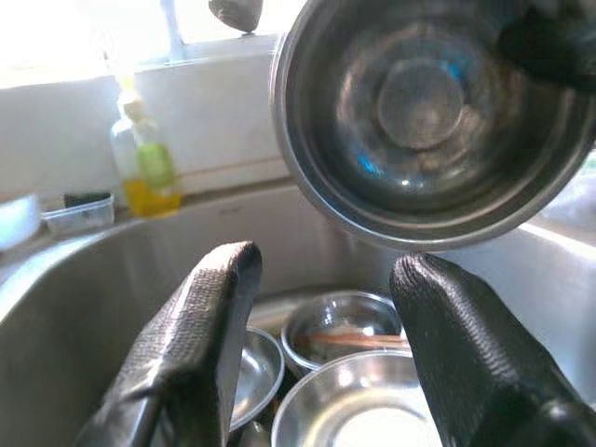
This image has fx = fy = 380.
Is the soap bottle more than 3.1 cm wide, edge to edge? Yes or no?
Yes
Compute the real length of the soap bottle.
18.2 cm
